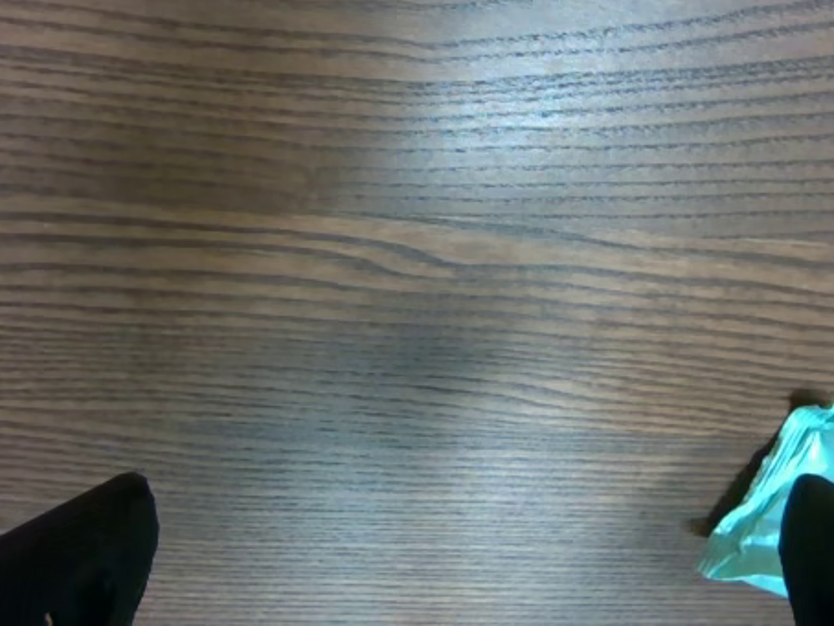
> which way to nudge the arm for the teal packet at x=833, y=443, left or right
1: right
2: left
1: right
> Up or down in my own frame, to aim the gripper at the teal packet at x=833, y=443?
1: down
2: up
1: down
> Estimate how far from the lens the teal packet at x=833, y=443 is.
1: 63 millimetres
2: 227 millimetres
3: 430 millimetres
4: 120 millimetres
2: 227 millimetres
